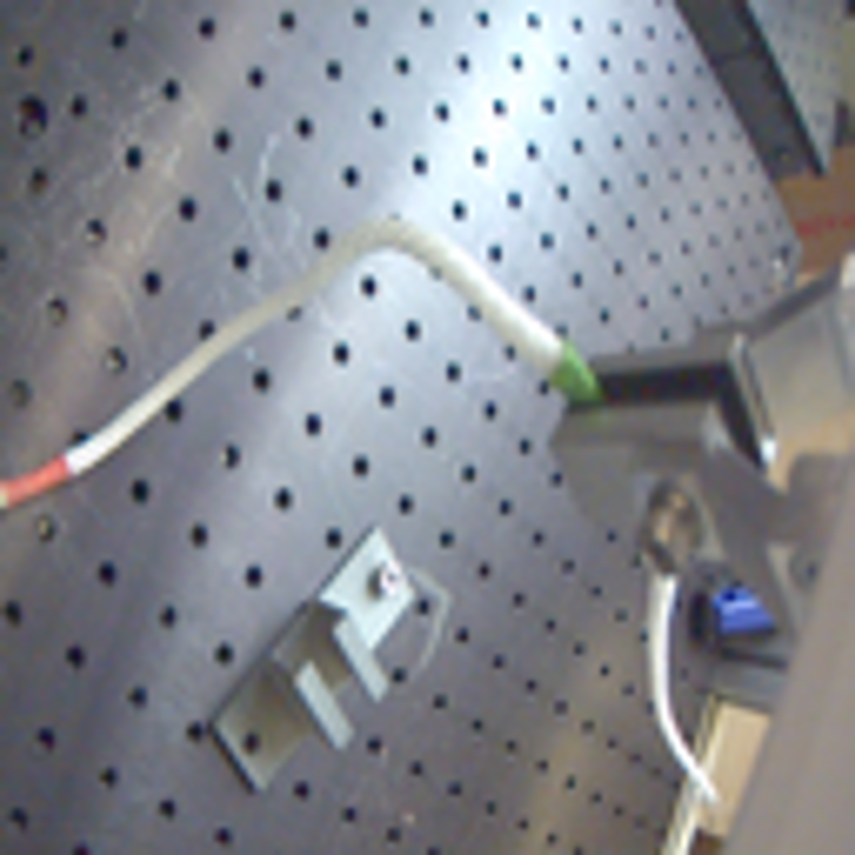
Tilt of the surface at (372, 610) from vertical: 88°
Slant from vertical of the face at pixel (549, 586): 90°
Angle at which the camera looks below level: 55°
